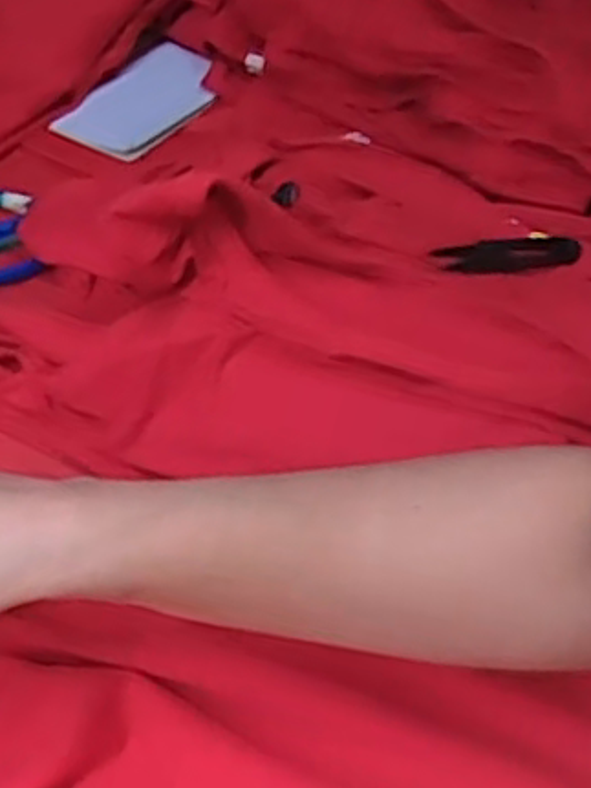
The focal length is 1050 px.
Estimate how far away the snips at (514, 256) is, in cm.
60.9
